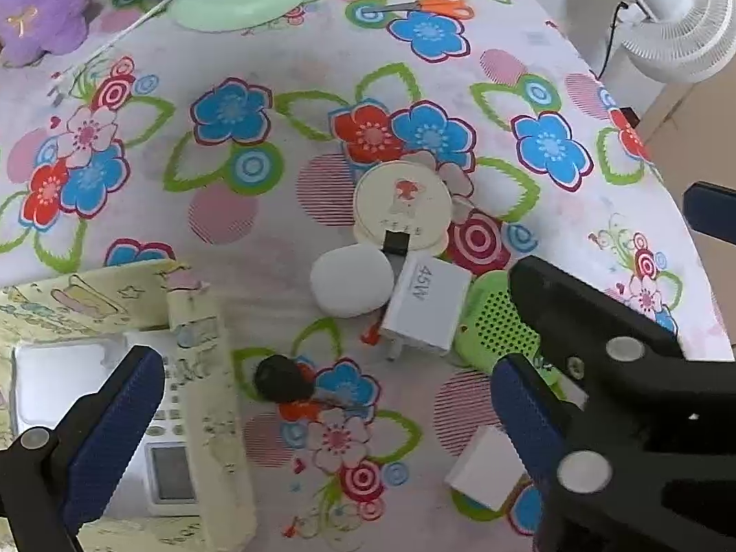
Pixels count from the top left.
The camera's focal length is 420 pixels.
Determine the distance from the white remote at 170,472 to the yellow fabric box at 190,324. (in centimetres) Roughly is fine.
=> Around 11 cm.
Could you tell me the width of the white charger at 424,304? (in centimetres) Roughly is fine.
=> About 5 cm.
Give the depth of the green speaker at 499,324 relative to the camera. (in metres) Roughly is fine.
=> 0.27 m or so.
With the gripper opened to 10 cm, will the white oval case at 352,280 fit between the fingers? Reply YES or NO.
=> YES.
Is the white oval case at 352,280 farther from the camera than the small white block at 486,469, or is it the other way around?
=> The white oval case is more distant.
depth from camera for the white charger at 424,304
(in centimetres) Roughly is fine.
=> Somewhere near 26 cm.
